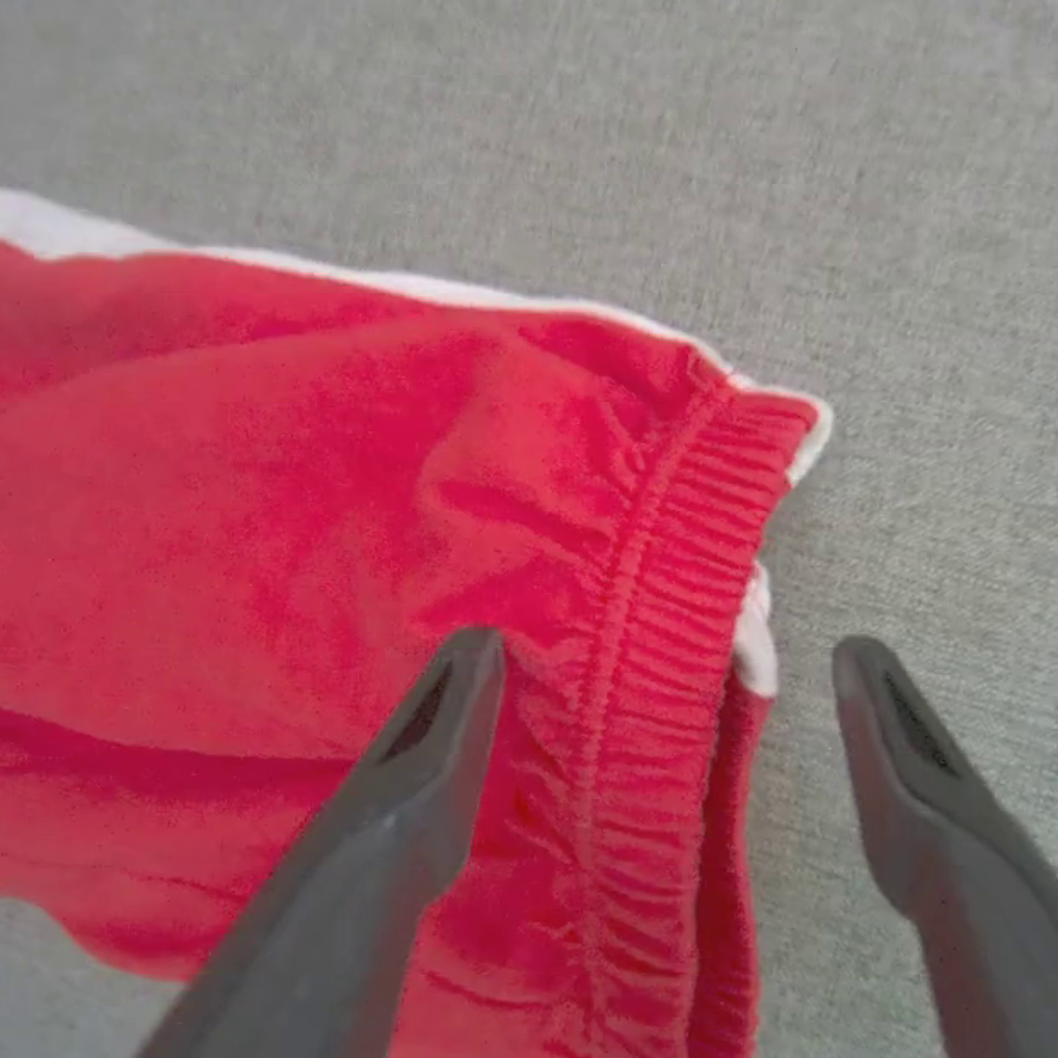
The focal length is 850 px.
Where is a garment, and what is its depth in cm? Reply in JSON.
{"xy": [143, 527], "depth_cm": 13.8}
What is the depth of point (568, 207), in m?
0.16
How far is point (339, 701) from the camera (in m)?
0.13
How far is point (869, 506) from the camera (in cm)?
14.1
